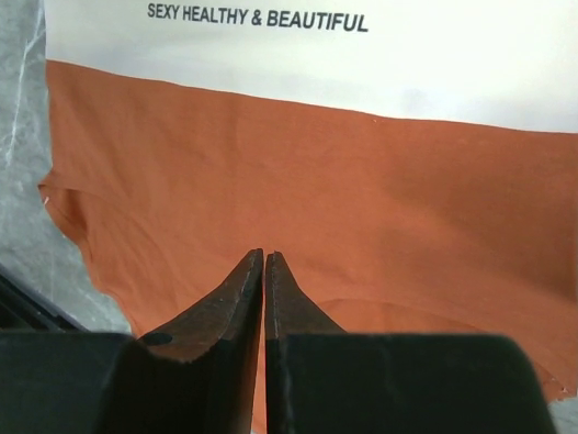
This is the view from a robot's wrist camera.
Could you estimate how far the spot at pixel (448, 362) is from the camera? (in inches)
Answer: Its depth is about 1.3 in.
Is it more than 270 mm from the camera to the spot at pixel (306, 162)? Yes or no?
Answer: no
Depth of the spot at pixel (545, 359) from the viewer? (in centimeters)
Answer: Close to 18.1 cm.
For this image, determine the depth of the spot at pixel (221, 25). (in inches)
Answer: About 8.3 in from the camera.
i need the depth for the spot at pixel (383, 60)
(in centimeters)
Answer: Estimated at 17.9 cm.
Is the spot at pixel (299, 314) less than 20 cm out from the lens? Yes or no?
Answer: yes
